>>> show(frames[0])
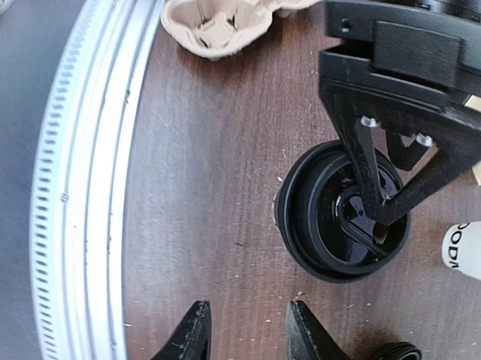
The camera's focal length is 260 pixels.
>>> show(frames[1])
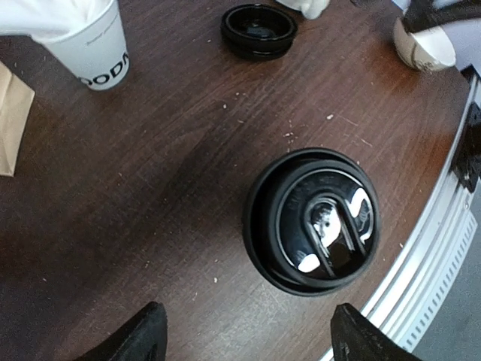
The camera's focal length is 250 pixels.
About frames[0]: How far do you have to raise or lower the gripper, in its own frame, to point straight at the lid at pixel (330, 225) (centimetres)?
Around 1.2 cm up, I think.
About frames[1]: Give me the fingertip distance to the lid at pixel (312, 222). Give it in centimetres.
Looks like 5.9 cm.
